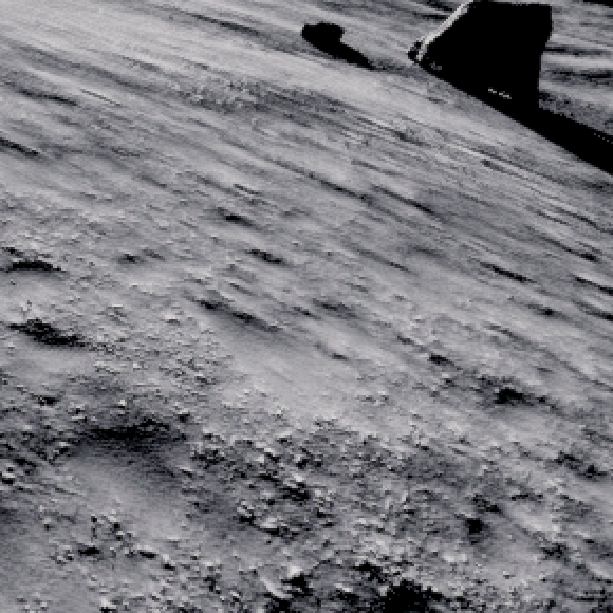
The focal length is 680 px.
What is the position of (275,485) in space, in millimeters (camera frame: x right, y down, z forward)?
(-294, 1354, 5791)

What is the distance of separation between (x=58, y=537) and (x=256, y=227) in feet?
21.0

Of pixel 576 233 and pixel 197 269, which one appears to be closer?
pixel 197 269

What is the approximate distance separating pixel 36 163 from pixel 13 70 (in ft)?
14.1

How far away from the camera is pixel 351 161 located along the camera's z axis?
1628cm

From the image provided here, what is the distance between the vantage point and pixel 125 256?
7.53m

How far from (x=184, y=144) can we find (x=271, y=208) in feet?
7.20

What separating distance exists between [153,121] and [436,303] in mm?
6008

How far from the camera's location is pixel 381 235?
12.3 metres

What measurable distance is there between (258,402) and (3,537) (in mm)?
2806

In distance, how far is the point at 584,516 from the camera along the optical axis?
25.4 feet

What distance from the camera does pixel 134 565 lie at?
4520mm

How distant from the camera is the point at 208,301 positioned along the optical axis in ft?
25.0

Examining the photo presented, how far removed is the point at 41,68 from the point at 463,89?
111 feet

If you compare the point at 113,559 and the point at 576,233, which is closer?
the point at 113,559

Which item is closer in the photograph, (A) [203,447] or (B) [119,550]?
(B) [119,550]

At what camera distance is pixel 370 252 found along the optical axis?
37.3 ft

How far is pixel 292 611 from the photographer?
497cm

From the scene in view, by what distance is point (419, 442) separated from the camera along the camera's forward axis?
7341mm

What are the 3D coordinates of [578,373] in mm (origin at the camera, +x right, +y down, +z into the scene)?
(3673, 785, 10928)

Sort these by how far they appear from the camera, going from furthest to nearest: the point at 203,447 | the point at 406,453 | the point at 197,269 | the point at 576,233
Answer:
the point at 576,233
the point at 197,269
the point at 406,453
the point at 203,447

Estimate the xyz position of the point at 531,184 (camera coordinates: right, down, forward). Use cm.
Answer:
(703, -409, 2333)

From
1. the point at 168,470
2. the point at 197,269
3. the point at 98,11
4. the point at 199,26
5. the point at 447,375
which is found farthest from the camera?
the point at 199,26
